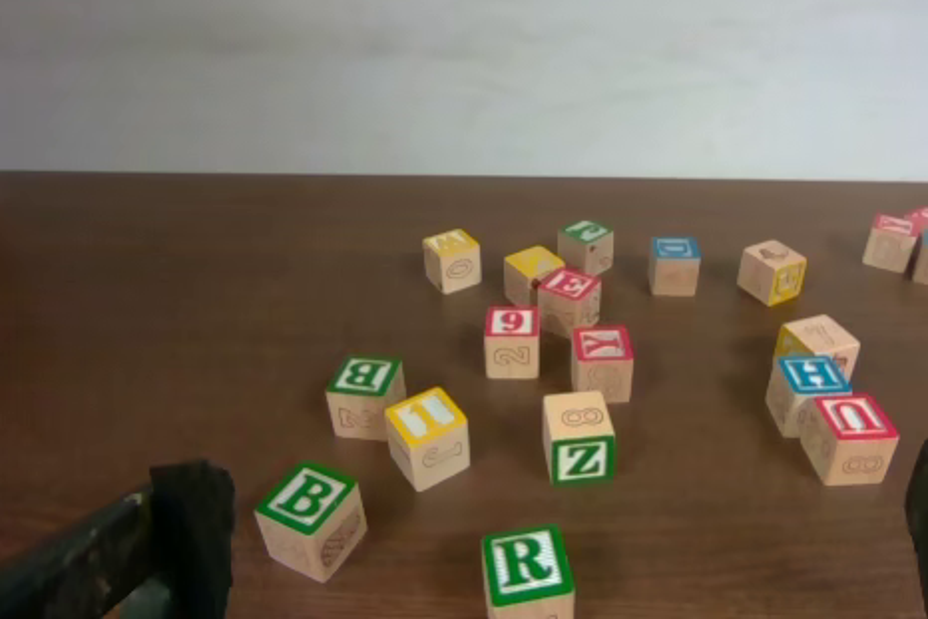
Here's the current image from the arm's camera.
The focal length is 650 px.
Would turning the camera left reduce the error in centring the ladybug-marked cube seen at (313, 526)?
Yes

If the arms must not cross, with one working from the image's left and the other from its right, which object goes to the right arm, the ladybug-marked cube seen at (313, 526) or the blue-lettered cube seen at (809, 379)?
The blue-lettered cube

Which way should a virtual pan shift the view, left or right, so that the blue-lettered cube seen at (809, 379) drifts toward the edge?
Left

